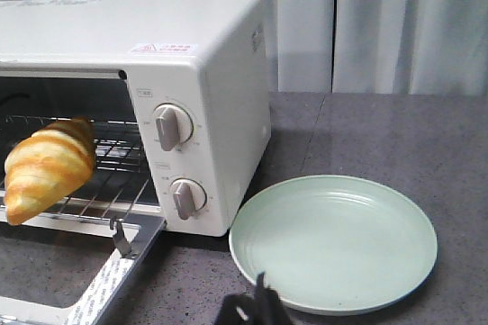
1. Can I get the width of the bread near (51, 162)? (in centimetres)
6.5cm
2. What is the Euclidean distance between the plate near (339, 243) and the bread near (51, 162)? (in centimetres)
29.0cm
3. Looking at this picture, how long is the bread near (51, 162)? (in centimetres)
10.7cm
